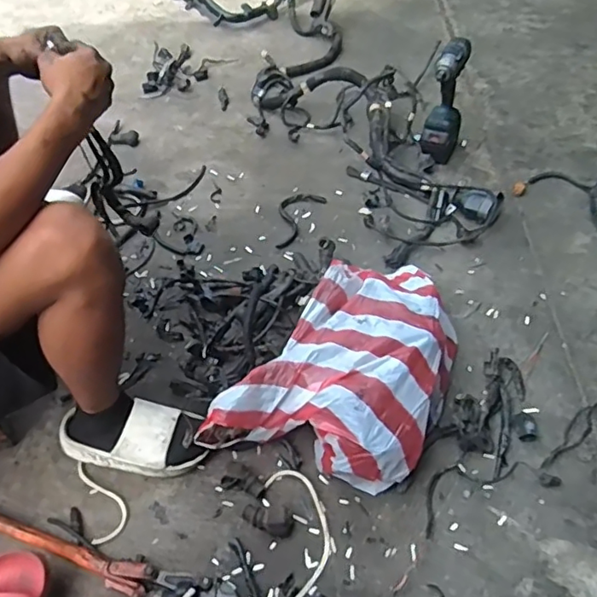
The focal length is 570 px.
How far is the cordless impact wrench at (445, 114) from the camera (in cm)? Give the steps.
Opposite edges: (461, 37), (434, 162)
True span across the view ≈ 30.7 cm
Span in pixels = √((461 − 434)² + (162 − 37)²) = 128 px
Distance from the camera = focal length × true span / span in pixels = 570 × 30.7 / 128 = 136.7 cm
